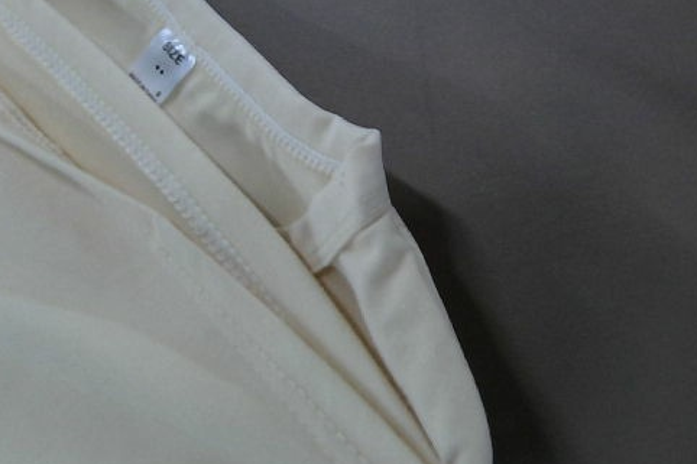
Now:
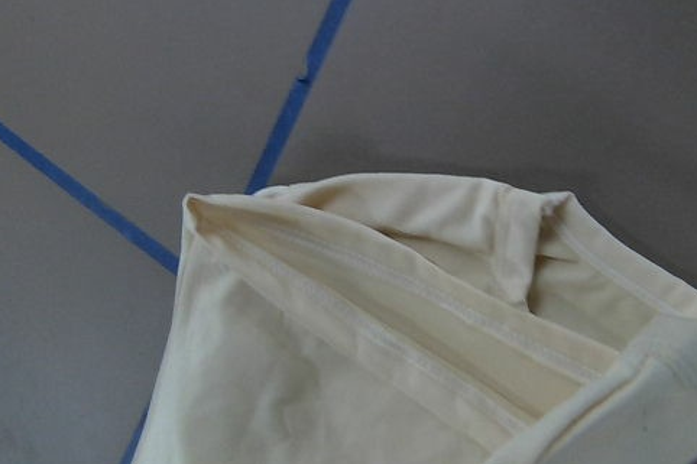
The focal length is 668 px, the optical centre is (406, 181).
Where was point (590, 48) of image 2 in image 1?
out of view
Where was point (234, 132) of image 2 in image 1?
out of view
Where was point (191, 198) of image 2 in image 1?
out of view
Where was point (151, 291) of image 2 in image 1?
out of view
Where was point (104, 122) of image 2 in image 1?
out of view
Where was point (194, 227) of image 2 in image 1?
out of view
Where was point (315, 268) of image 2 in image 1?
out of view
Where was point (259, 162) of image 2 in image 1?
out of view
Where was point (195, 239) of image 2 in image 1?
out of view
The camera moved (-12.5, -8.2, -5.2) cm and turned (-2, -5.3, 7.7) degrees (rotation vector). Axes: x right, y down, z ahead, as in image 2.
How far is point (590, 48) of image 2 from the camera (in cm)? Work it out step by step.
Match in image 1: out of view, so can't triangulate
Depth by eye ≈ 27.7 cm
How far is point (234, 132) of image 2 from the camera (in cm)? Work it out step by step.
Match in image 1: out of view, so can't triangulate
Depth by eye ≈ 34.5 cm
